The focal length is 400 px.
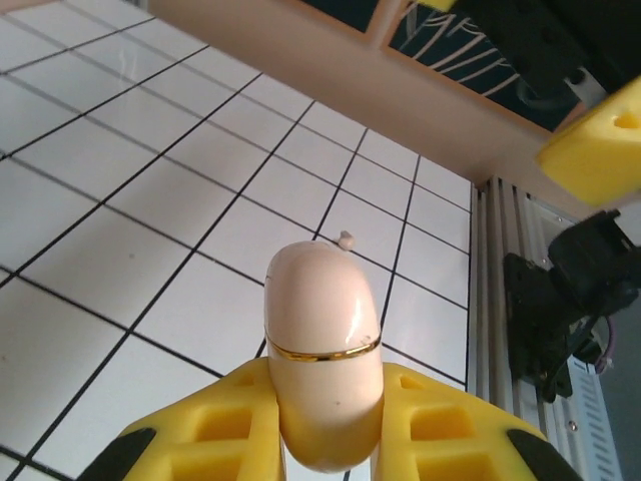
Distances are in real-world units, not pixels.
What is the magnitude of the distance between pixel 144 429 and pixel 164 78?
1.924ft

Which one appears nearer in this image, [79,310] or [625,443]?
[79,310]

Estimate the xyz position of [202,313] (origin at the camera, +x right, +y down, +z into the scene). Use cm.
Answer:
(-10.1, 6.1, 34.4)

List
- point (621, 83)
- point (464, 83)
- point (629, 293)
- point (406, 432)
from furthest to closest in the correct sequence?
point (464, 83) → point (629, 293) → point (621, 83) → point (406, 432)

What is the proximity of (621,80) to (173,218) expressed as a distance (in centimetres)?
36.4

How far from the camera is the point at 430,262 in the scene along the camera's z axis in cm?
49.8

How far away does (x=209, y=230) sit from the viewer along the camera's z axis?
406mm

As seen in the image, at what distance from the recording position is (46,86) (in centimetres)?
45.8

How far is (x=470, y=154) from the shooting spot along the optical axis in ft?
2.33

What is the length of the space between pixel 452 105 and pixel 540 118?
142 mm

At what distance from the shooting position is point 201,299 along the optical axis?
35.2 centimetres

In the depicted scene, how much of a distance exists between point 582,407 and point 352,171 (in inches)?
15.50

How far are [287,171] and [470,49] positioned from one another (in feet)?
1.18

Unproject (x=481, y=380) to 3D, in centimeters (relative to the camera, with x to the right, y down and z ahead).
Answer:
(16.8, 14.2, 40.5)

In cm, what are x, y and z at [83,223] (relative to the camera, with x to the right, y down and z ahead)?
(-21.5, -1.7, 35.9)

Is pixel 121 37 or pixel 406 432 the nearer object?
pixel 406 432

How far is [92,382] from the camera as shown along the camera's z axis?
27.9cm

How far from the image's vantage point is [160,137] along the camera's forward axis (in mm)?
470

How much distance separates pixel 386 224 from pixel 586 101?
35.6cm

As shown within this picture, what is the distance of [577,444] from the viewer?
39.3 cm

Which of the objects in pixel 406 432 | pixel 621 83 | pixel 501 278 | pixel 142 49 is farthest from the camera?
pixel 142 49

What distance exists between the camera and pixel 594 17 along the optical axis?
143 millimetres

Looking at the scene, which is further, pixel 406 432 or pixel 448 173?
pixel 448 173
